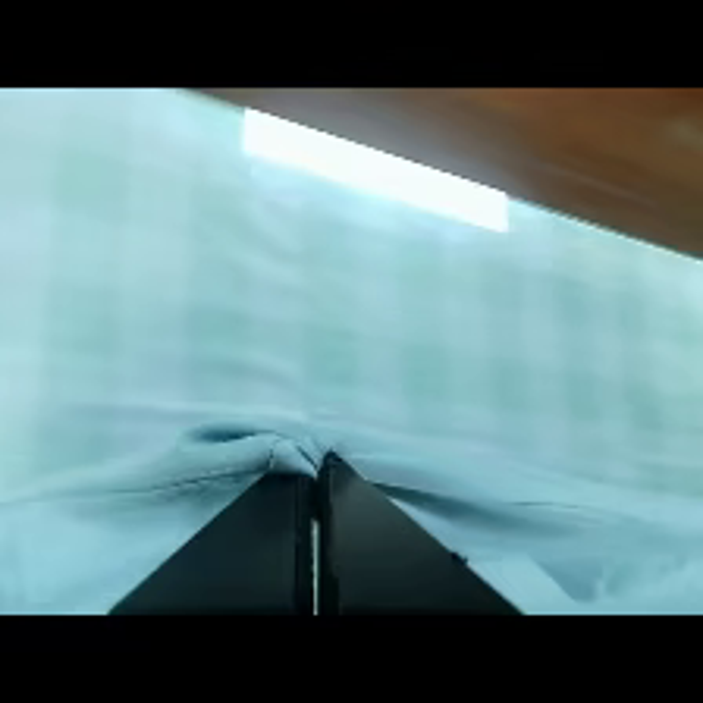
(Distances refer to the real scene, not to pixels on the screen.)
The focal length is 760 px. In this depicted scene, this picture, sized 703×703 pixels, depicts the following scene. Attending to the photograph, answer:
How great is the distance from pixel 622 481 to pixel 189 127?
411mm

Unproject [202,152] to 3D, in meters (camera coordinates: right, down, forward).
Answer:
(-0.077, -0.131, 0.465)

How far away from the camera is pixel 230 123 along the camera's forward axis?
0.478 m

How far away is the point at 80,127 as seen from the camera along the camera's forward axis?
42.5 centimetres

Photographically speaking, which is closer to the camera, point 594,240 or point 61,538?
point 61,538

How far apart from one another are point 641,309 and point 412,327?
255 millimetres

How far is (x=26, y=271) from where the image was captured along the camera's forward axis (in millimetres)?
391

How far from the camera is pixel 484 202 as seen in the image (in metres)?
0.579

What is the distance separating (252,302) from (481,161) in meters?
0.241

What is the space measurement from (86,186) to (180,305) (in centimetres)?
8.4

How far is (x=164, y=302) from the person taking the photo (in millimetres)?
426

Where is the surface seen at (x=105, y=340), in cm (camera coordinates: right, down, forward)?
(-11.9, -1.2, 40.2)

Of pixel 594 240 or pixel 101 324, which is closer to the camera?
pixel 101 324

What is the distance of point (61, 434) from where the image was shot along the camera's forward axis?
0.377 metres

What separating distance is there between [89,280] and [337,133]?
21.0 centimetres

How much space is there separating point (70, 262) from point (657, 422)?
477 millimetres

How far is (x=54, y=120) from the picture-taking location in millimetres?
418

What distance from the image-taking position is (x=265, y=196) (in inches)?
18.93

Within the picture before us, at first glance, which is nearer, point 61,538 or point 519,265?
point 61,538

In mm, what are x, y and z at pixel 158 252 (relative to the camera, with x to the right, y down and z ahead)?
(-97, -64, 432)

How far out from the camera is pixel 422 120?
0.555m
